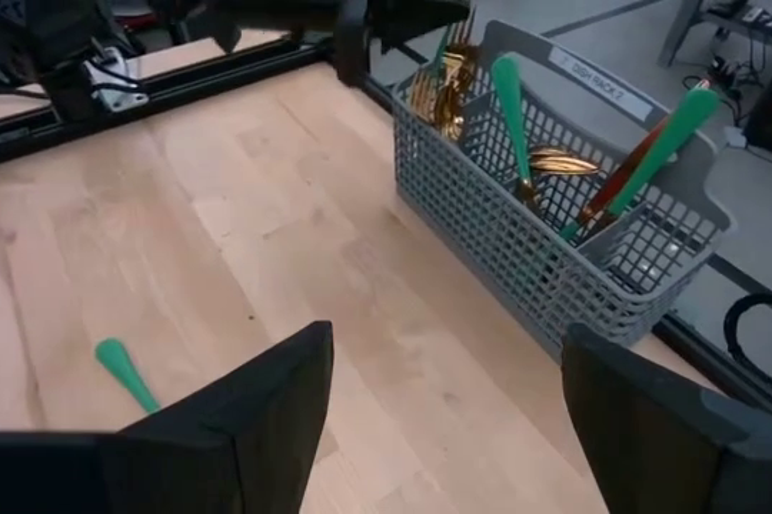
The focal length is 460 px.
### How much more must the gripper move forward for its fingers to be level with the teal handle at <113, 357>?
about 26.1 cm

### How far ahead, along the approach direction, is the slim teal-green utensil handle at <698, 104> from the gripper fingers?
about 21.5 cm

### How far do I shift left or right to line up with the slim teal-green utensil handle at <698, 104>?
right by 17.9 cm

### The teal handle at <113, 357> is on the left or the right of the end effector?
left

